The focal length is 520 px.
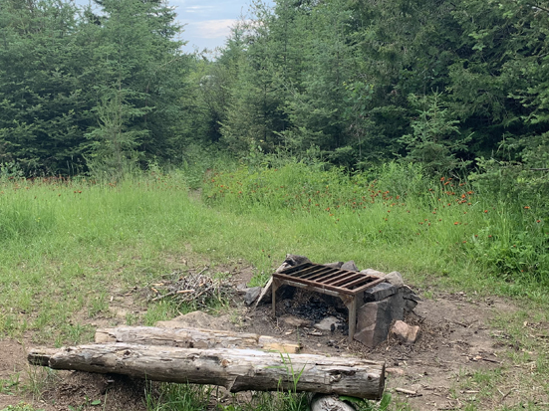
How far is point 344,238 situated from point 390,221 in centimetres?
77

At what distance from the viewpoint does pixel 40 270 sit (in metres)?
5.90

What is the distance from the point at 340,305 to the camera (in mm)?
5070

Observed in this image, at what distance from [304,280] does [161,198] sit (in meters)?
5.39

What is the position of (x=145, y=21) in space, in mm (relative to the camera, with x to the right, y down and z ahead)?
(-3914, -5613, 15392)

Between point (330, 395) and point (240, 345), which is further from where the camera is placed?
point (240, 345)

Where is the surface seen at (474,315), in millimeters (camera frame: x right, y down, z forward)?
(1914, 1050, 5117)

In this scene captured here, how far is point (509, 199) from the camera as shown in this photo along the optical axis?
7.44 metres

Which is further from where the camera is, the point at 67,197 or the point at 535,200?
the point at 67,197

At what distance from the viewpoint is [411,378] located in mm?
3942

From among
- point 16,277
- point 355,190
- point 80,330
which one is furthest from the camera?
point 355,190

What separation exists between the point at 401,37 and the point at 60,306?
348 inches

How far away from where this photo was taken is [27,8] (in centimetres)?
1486

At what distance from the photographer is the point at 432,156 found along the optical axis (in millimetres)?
10182

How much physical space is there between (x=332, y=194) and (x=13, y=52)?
9.88 meters

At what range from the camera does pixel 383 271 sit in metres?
6.19

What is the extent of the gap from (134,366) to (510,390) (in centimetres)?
256

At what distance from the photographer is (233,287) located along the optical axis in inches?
222

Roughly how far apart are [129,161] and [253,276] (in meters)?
9.39

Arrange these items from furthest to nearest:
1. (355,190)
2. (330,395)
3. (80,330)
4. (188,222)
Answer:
1. (355,190)
2. (188,222)
3. (80,330)
4. (330,395)

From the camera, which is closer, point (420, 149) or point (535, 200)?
point (535, 200)

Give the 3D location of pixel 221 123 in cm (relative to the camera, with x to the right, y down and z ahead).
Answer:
(-196, -303, 1899)

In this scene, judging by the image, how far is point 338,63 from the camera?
11953 millimetres
